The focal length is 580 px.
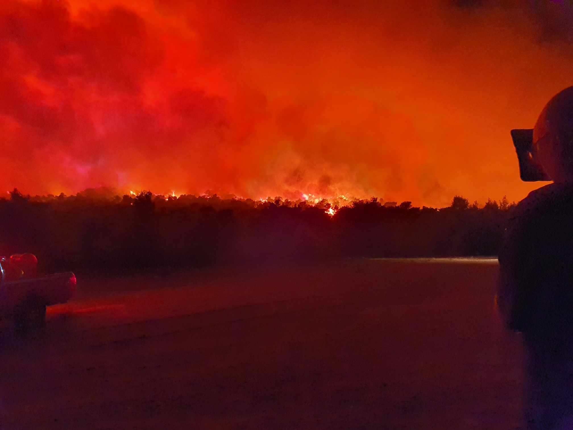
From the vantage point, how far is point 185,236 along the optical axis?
3378cm

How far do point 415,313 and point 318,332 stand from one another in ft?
9.18

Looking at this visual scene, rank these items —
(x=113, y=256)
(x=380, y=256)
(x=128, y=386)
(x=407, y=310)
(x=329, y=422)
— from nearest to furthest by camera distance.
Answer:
(x=329, y=422) → (x=128, y=386) → (x=407, y=310) → (x=113, y=256) → (x=380, y=256)

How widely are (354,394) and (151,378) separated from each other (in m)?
2.49

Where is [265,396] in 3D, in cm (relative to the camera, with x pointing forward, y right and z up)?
(618, -23, -193)

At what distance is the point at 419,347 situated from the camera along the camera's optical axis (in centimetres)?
856

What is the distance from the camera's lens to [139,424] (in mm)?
5363

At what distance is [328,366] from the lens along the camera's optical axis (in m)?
7.45

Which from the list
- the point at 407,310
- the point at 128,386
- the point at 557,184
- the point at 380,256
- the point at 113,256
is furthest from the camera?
the point at 380,256

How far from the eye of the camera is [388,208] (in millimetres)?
44656

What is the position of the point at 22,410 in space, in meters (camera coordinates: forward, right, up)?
(5.82, -2.65, -1.95)

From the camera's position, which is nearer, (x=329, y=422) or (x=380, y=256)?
(x=329, y=422)

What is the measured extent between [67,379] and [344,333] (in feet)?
14.7

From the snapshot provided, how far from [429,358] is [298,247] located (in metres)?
29.8

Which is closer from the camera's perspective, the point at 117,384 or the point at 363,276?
the point at 117,384

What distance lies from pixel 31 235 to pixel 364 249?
21.8 m

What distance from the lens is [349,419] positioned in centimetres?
544

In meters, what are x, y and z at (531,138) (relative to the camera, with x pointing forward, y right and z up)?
(3.66, 1.54, 0.48)

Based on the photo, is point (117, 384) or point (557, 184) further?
point (117, 384)

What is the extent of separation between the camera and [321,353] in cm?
819

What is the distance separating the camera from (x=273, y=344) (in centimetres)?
891

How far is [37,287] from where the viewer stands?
1052 centimetres

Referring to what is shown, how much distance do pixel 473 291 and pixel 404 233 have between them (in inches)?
1115
